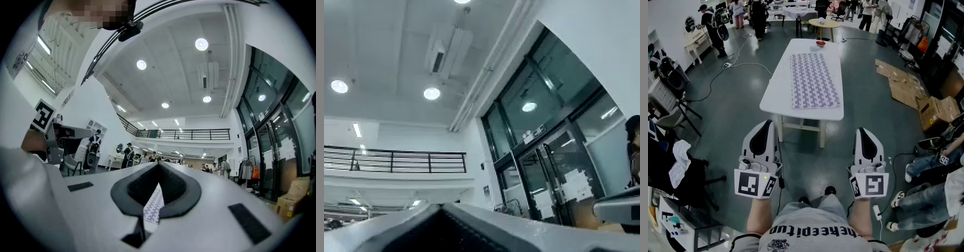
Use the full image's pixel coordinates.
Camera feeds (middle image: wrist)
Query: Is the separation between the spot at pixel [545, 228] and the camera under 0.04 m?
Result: No.
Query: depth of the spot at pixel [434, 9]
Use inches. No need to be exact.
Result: ~142 in.
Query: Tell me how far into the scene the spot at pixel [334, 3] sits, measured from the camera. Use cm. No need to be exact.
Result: ~246 cm.
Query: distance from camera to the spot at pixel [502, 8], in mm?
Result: ~4064 mm.
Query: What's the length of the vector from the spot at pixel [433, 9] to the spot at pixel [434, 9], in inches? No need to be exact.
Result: ~1 in.
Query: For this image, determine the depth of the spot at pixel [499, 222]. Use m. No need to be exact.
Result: ~0.08 m.
